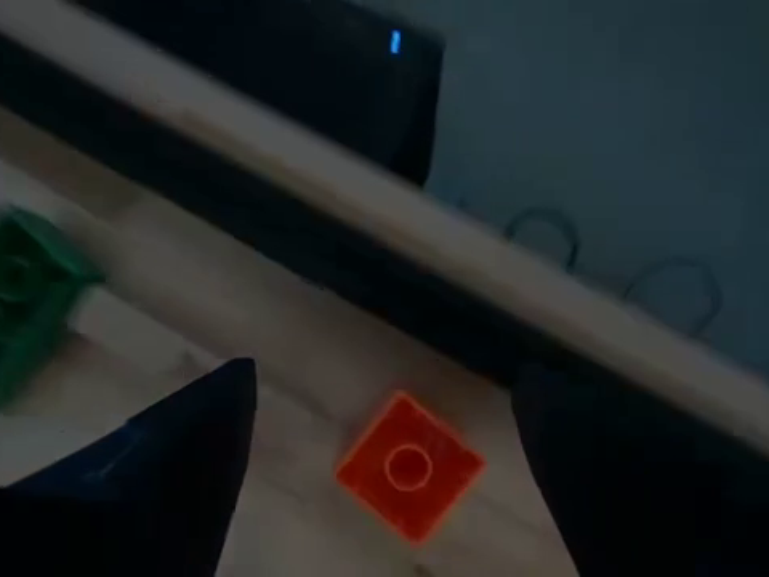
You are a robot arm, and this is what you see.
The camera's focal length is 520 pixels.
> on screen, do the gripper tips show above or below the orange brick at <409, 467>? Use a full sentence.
In the photo, the gripper tips are above the orange brick at <409, 467>.
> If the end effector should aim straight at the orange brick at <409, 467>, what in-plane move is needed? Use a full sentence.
For the TCP to aim directly at the orange brick at <409, 467>, the required in-plane correction is 8 millimetres to the right and 41 millimetres down.
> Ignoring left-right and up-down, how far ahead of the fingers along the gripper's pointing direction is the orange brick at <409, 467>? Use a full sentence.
The orange brick at <409, 467> lies ahead of the gripper tips, along the gripper axis, by 23 millimetres.
